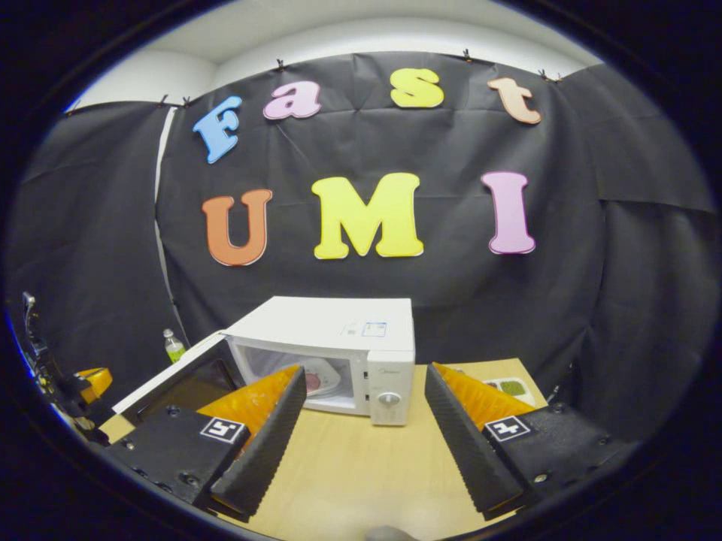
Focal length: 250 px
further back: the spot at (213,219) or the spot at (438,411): the spot at (213,219)
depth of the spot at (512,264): 67.8 centimetres
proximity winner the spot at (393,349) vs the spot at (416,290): the spot at (393,349)
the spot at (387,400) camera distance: 40.0 centimetres
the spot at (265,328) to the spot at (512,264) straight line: 75.3 centimetres
